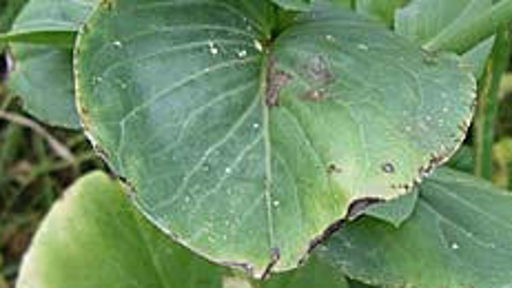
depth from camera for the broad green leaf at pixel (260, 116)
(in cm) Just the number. 58.5
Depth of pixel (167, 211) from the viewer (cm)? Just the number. 56.3
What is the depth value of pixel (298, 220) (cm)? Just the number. 56.6
